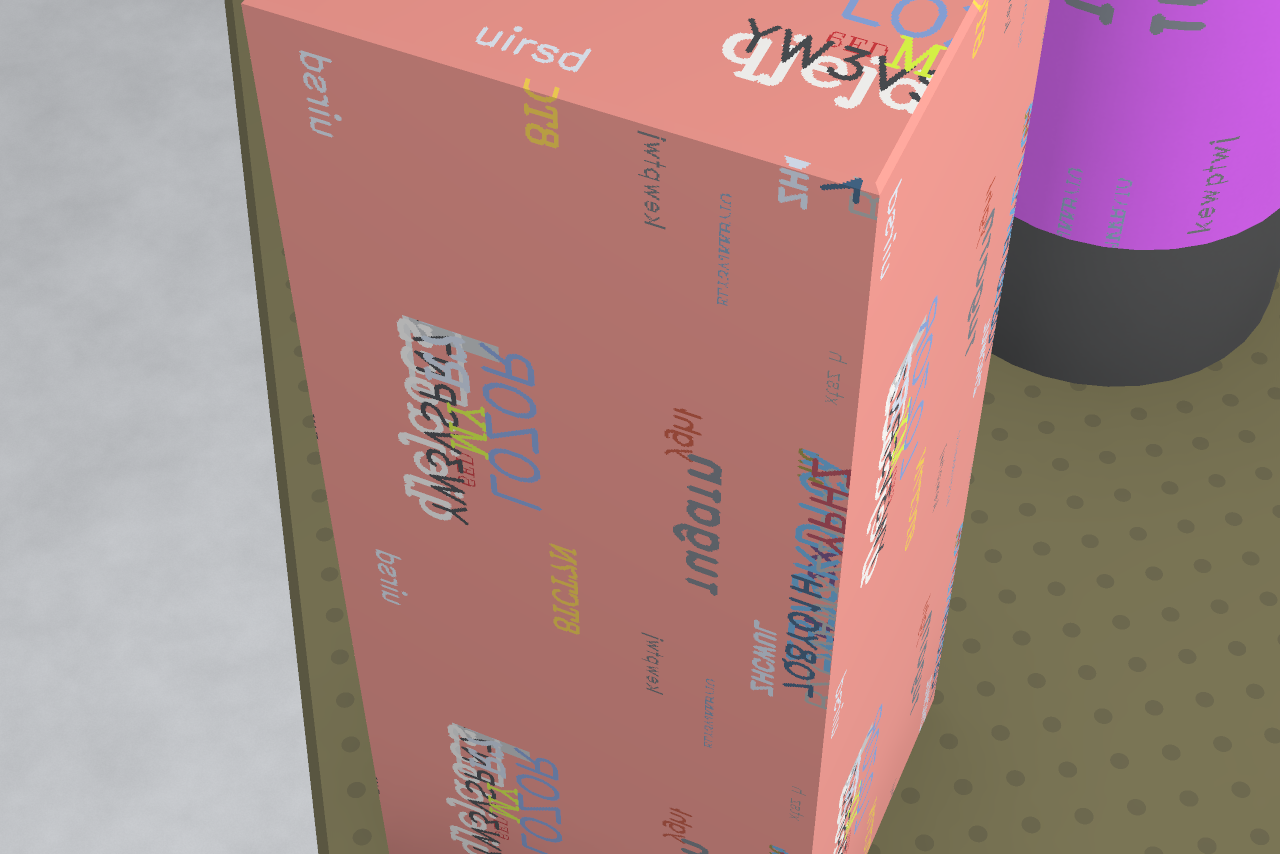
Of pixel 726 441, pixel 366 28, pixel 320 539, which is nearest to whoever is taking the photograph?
pixel 366 28

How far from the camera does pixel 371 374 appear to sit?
30.4cm

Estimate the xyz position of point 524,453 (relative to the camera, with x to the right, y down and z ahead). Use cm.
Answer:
(-1.5, 0.3, 30.2)

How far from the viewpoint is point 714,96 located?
25.0 centimetres

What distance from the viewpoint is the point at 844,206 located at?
0.804ft

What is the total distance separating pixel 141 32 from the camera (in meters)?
1.65

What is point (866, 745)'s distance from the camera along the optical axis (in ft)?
1.20

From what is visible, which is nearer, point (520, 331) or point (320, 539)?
point (520, 331)

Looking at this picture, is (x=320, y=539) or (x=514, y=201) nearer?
(x=514, y=201)

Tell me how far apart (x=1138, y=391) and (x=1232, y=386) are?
0.02 m

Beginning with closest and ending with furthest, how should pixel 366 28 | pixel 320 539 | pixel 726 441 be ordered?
1. pixel 366 28
2. pixel 726 441
3. pixel 320 539

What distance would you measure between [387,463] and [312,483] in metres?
0.15

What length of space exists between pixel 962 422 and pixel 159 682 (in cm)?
101.5

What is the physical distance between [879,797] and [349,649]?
0.10m

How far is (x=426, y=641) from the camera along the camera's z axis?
0.35m

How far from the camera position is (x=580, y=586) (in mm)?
319

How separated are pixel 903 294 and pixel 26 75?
4.745ft

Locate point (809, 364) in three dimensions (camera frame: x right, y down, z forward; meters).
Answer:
(0.019, -0.007, 0.266)

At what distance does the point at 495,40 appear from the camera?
256mm

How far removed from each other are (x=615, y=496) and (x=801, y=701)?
0.135 ft

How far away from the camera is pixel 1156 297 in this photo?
1.503 ft

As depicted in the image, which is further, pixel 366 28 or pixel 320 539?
pixel 320 539

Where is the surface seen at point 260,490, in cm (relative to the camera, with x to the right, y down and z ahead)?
(-22.5, 3.8, 139.2)
